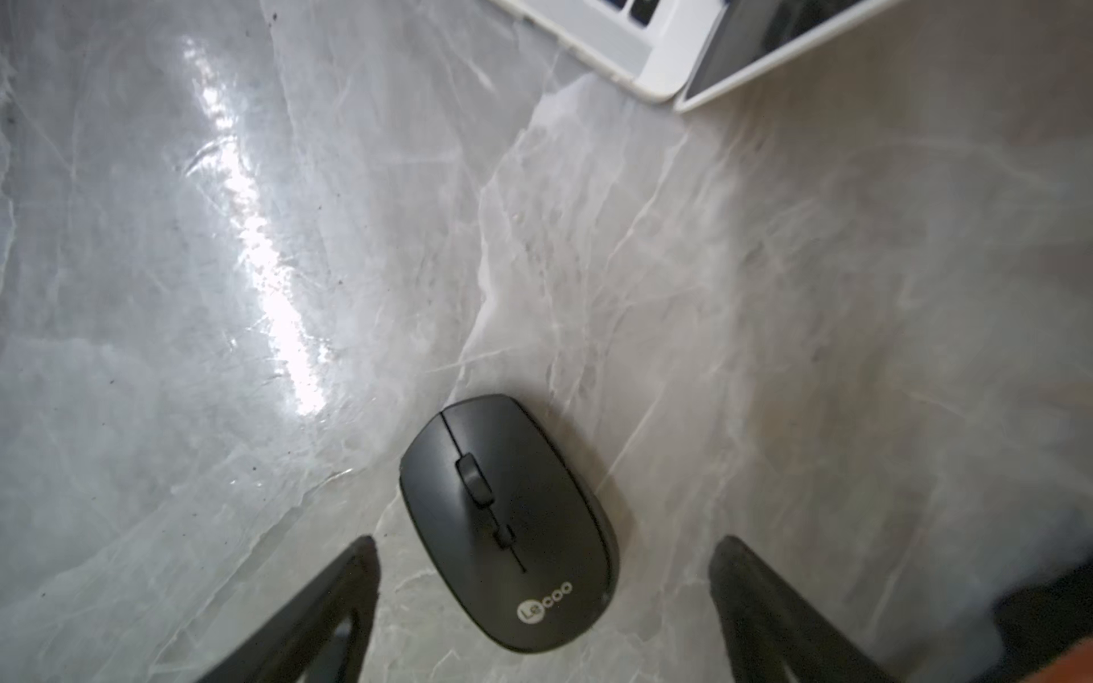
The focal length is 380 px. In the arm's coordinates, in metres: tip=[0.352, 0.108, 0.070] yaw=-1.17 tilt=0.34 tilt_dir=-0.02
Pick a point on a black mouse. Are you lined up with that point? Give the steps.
Black mouse: at (510, 520)
Spot straight below the gripper: (530, 480)
Offset right in the picture ~ -0.007 m
Offset up in the picture ~ -0.013 m
Picture right, in the arm's axes = (cos(yaw), sin(yaw)) = (cos(-1.17), sin(-1.17)) = (0.390, -0.921)
Picture up, in the arm's axes = (-sin(yaw), cos(yaw)) = (0.921, 0.390)
Move = offset right * picture right + offset up * picture up = -0.007 * (0.390, -0.921) + (-0.013) * (0.921, 0.390) = (-0.015, 0.001) m
Goal = tip + move = (0.352, 0.108) + (-0.015, 0.001) = (0.337, 0.109) m
Length of the move = sqrt((-0.015)**2 + 0.001**2) = 0.015 m
Lined up (within 0.02 m)? 0.015 < 0.02, so yes
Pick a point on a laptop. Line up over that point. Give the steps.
Laptop: at (685, 50)
Spot straight below the gripper: (530, 480)
Offset right in the picture ~ 0.051 m
Offset up in the picture ~ 0.133 m
Picture right, in the arm's axes = (cos(yaw), sin(yaw)) = (cos(-1.17), sin(-1.17)) = (0.390, -0.921)
Picture up, in the arm's axes = (-sin(yaw), cos(yaw)) = (0.921, 0.390)
Move = offset right * picture right + offset up * picture up = 0.051 * (0.390, -0.921) + 0.133 * (0.921, 0.390) = (0.142, 0.005) m
Goal = tip + move = (0.352, 0.108) + (0.142, 0.005) = (0.494, 0.113) m
Length of the move = sqrt(0.142**2 + 0.005**2) = 0.142 m
Already lined up (within 0.02 m)? 0.142 >= 0.02, so no
